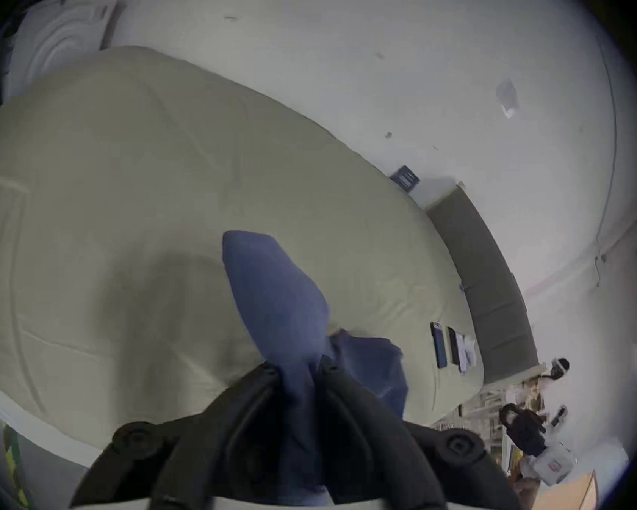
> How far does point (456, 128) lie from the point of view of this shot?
94.3 cm
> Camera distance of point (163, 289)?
20.7 cm
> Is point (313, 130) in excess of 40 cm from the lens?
yes
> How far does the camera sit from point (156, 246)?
22.2 cm
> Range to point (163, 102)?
34.4 cm
